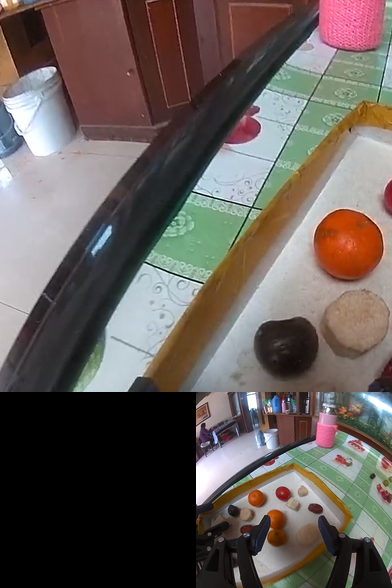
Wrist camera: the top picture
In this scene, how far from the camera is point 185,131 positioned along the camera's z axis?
286mm

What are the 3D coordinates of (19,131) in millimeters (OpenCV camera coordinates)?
(-883, -359, 1714)

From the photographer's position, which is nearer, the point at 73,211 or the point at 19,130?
the point at 73,211

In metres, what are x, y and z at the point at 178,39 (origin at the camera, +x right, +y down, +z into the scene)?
(-0.087, -0.617, 1.371)

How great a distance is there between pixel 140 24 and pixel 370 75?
1.15 meters

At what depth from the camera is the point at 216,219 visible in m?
0.22

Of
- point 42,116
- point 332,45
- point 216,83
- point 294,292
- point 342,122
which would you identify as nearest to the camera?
point 294,292

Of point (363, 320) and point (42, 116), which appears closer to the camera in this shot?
point (363, 320)

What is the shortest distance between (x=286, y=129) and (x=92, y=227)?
0.16 m

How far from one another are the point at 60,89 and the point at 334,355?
1.75m

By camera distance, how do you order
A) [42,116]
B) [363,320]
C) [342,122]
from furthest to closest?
[42,116] > [342,122] > [363,320]

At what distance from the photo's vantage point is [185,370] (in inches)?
5.44

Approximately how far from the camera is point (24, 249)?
1.34 meters

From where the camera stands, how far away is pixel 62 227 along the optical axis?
4.497ft

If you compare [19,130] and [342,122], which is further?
[19,130]

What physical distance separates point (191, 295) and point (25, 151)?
196.9cm

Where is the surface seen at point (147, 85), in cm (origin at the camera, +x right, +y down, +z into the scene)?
(-20.5, -44.9, 146.0)

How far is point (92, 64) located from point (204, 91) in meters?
1.28

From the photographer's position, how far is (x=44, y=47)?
180.2 cm

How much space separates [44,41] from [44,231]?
1084mm

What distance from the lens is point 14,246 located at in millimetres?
1363

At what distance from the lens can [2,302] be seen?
1.18 m

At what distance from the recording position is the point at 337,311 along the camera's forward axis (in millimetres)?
147
